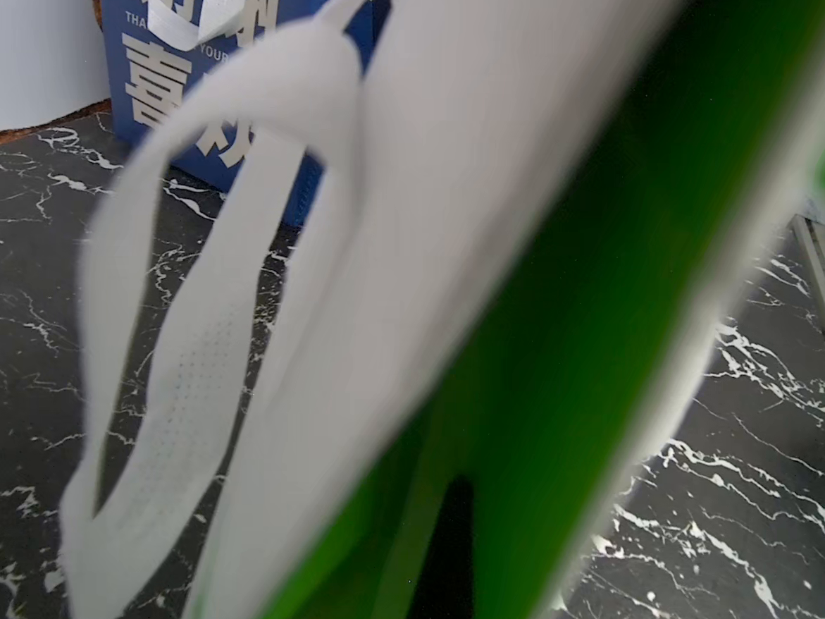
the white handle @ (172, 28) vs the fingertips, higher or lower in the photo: Higher.
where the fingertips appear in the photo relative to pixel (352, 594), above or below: Above.
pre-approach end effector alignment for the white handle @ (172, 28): Left 208 mm and up 63 mm.
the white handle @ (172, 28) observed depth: 325 mm.
